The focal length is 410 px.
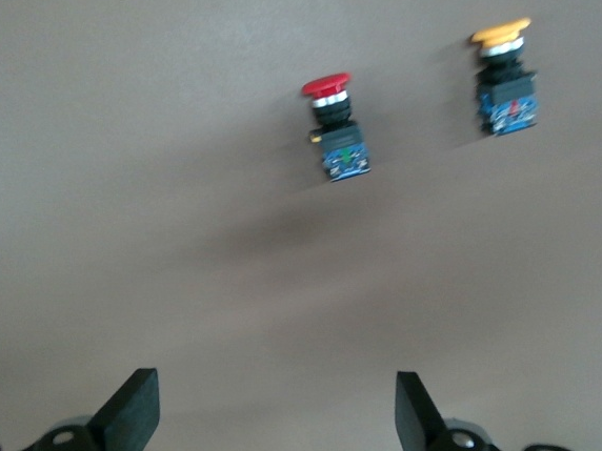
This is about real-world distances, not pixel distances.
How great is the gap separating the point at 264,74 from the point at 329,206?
0.403 feet

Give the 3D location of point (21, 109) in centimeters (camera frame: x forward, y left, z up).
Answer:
(32.9, 22.4, 9.3)

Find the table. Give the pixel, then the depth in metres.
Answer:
[273, 422], 0.441 metres

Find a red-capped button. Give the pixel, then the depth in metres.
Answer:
[333,126], 0.321 metres

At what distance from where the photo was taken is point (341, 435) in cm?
45.2

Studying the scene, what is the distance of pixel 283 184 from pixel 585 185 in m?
0.275

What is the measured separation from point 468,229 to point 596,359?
8.79 inches

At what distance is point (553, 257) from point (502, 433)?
22.4 centimetres

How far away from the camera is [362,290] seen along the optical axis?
39.2cm

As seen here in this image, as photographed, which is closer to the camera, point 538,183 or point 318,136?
point 318,136

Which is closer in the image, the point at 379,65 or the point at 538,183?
the point at 379,65

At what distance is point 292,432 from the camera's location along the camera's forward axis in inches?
17.62

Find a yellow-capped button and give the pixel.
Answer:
[505, 75]

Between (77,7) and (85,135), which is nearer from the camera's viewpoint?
(77,7)

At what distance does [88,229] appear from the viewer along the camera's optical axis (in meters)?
0.363

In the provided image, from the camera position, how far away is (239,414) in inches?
17.18

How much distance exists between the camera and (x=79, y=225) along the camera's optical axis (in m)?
0.362

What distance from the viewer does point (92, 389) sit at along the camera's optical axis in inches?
16.52

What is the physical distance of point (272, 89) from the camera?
1.082 feet

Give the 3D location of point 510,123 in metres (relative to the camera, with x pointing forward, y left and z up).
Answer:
(0.320, -0.167, 0.081)
